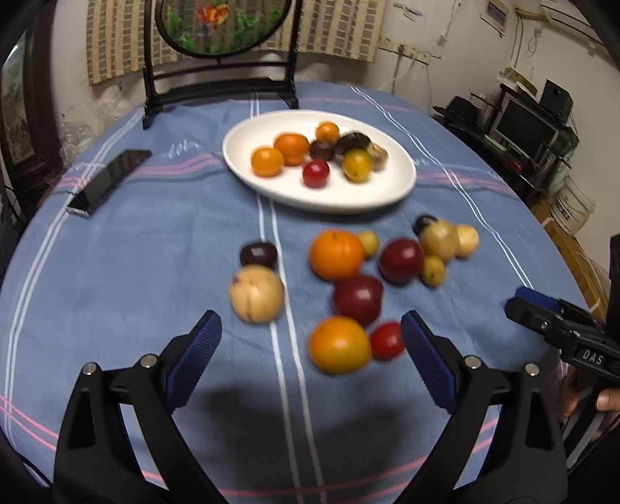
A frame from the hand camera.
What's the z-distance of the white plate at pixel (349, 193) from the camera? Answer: 27.3 centimeters.
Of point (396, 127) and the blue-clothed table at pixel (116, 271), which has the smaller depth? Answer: The blue-clothed table at pixel (116, 271).
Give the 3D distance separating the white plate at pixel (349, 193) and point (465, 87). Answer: 158.5 centimeters.
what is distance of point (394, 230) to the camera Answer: 24.8 centimeters.
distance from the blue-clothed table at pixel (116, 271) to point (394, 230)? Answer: 28.9 centimeters.
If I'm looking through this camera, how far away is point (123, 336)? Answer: 13.5 centimeters.
